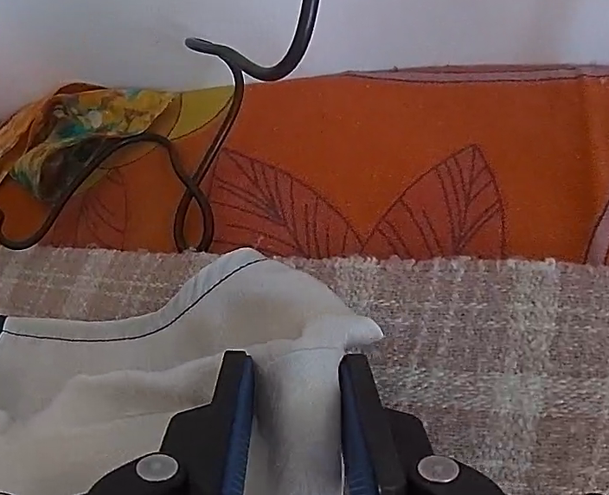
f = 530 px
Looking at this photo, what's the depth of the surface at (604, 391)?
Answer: 10.4 centimetres
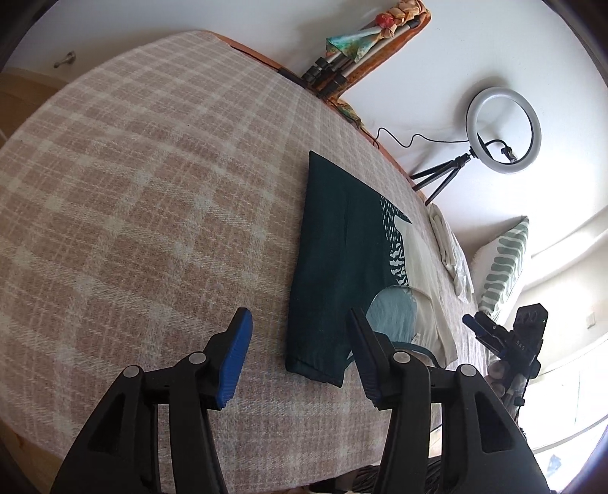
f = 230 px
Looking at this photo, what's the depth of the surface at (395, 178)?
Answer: 48.1 centimetres
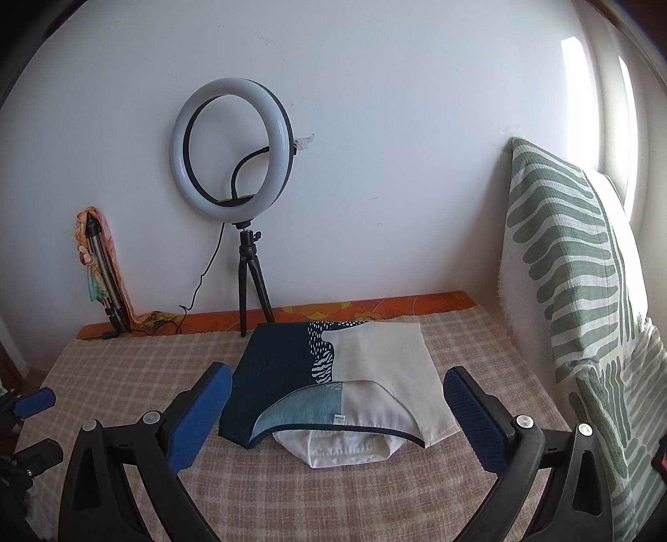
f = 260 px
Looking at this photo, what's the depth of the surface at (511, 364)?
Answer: 38.9 centimetres
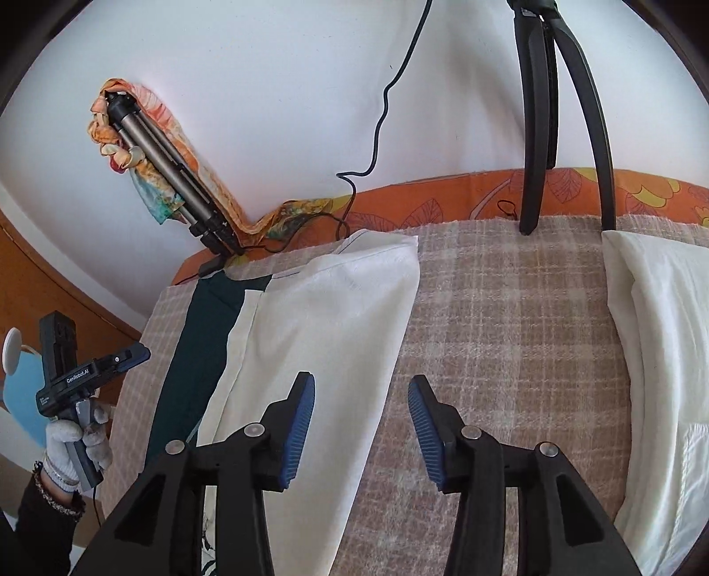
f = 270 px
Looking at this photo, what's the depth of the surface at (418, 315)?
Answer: 17.8 centimetres
